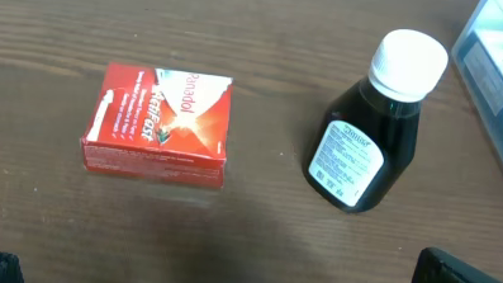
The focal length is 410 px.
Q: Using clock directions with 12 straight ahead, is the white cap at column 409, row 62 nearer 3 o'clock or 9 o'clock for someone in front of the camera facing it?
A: 9 o'clock
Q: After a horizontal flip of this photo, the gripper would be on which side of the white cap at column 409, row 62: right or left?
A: right
